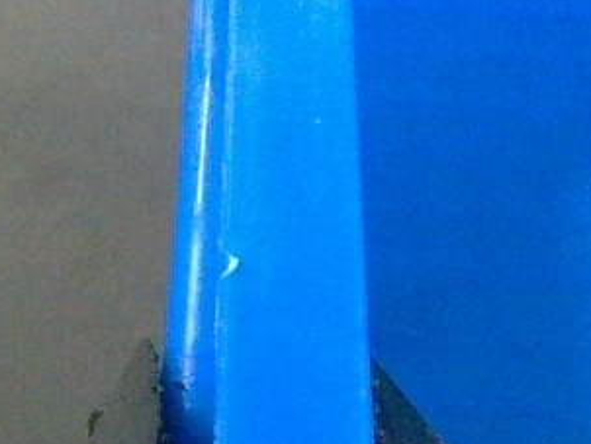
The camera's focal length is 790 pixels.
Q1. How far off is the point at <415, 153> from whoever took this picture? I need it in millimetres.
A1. The point at <415, 153> sits about 276 mm away.

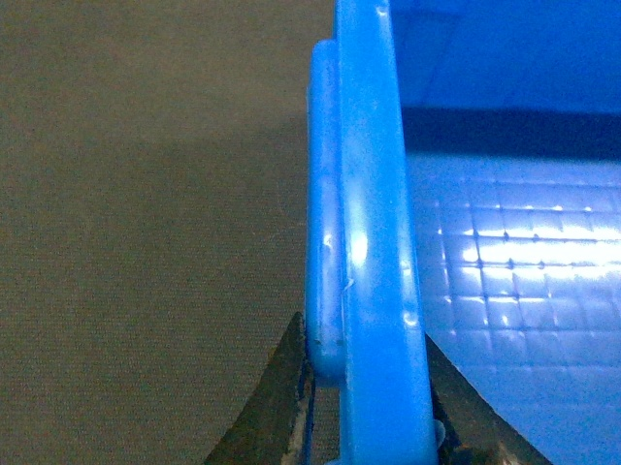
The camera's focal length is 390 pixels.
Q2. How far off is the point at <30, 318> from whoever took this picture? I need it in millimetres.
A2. The point at <30, 318> sits about 234 mm away.

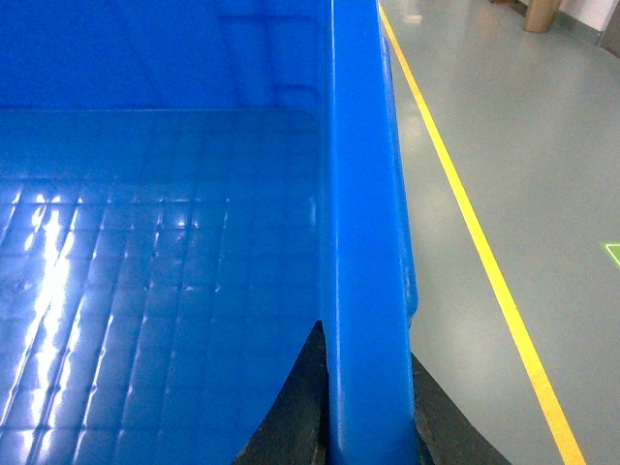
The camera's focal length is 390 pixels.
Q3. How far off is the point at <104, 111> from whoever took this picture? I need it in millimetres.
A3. The point at <104, 111> sits about 314 mm away.

